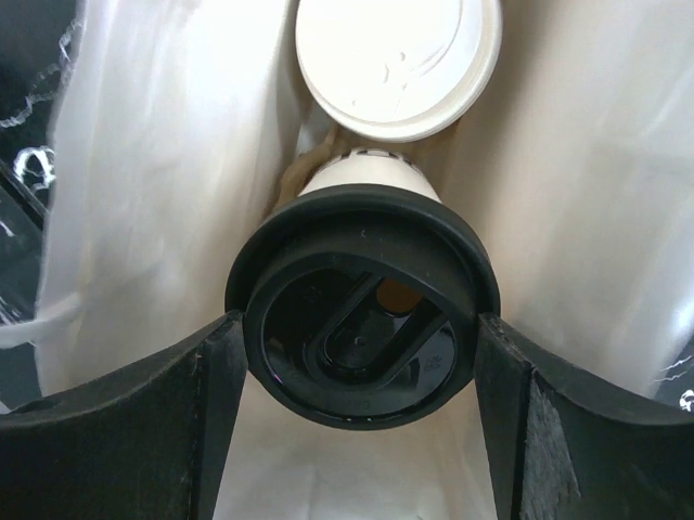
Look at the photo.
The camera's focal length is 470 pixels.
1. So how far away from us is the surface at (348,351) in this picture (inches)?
Roughly 5.9 in
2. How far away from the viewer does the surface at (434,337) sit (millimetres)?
Roughly 138 mm
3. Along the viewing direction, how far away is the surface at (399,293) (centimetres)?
Roughly 13.8 cm
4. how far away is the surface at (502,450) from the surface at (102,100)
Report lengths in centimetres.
Roughly 34.9 cm
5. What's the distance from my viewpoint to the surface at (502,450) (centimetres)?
Roughly 10.9 cm
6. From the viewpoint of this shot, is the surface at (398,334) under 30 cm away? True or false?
True
